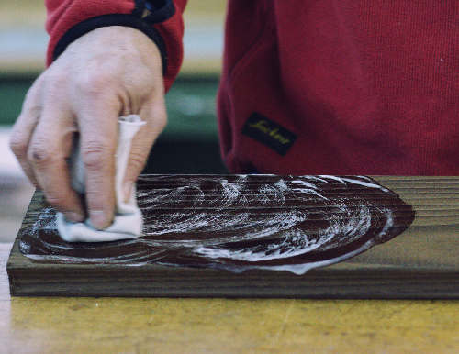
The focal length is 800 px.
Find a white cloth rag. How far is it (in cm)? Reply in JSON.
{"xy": [123, 209], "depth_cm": 58.4}
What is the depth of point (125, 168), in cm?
59.0
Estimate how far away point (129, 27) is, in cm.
62.8
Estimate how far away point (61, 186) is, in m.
0.575
